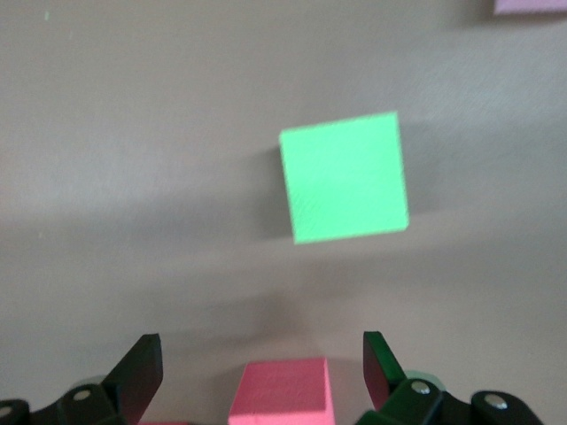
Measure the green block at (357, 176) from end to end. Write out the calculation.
Physical size ≈ 6.1 cm
Edges: (286, 186), (402, 170)
Apparent size = √((402 - 286)² + (186 - 170)²) = 117 px
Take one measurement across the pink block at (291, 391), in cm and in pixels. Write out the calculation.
Physical size ≈ 6.3 cm
Edges: (237, 391), (330, 391)
Apparent size = 330 - 237 = 93 px
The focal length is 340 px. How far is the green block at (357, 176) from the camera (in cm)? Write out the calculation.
Distance from the camera = focal length × physical size / apparent size = 340 × 6.1 / 117 = 17.7 cm
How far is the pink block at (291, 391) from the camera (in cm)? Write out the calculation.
Distance from the camera = focal length × physical size / apparent size = 340 × 6.3 / 93 = 23.0 cm
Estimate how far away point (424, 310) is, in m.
0.246
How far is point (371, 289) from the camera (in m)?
0.248
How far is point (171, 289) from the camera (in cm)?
26.5
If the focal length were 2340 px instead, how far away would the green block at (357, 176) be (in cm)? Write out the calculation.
Distance from the camera = focal length × physical size / apparent size = 2340 × 6.1 / 117 = 122.0 cm
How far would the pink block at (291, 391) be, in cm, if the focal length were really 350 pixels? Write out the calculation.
Distance from the camera = focal length × physical size / apparent size = 350 × 6.3 / 93 = 23.7 cm
